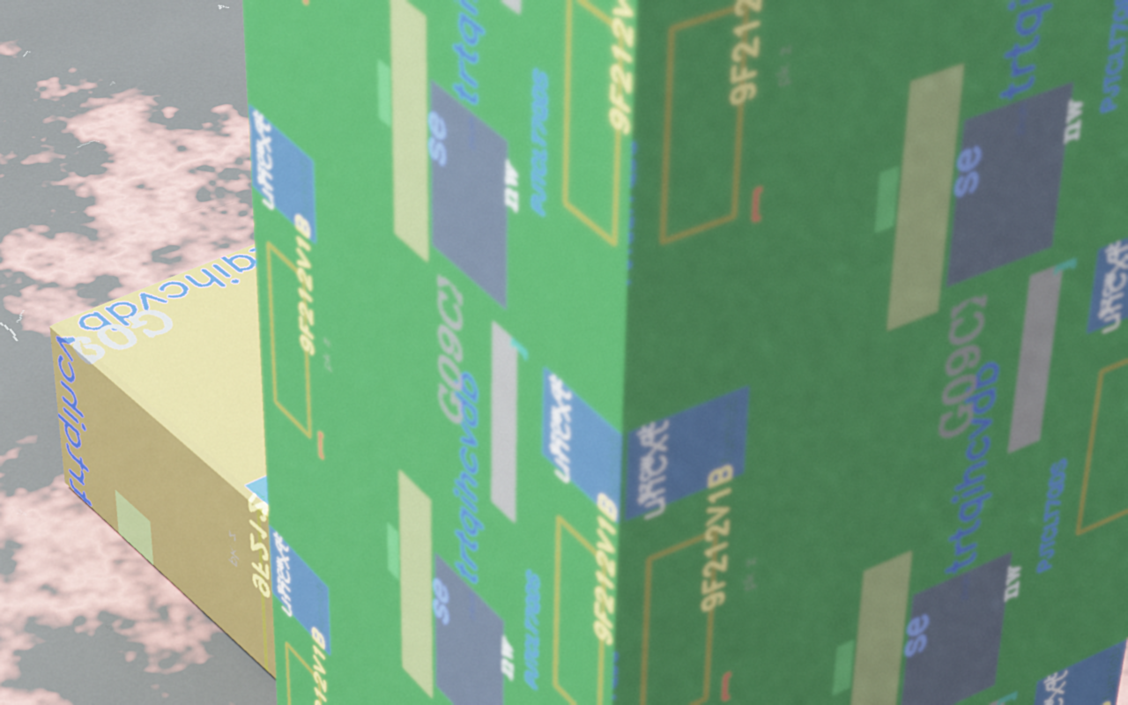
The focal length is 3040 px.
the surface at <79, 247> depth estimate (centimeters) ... 51.4
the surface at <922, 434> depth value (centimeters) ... 29.3
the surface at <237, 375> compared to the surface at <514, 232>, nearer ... surface at <514, 232>
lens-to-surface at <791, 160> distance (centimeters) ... 26.3
